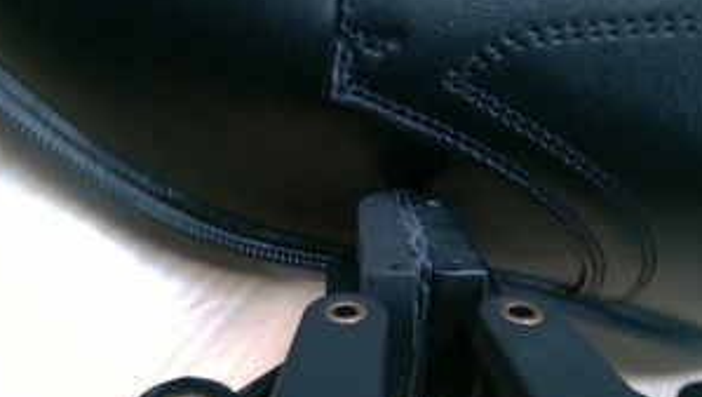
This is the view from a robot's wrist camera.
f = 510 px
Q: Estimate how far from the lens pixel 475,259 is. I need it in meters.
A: around 0.081 meters
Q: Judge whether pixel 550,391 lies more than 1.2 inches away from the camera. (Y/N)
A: Y
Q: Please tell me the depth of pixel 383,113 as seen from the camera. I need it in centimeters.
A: around 9.1 centimeters
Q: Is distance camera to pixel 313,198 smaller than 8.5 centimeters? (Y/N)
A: N
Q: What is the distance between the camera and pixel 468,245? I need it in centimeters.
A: around 8.5 centimeters
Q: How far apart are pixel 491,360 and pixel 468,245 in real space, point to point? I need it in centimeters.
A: around 2.2 centimeters
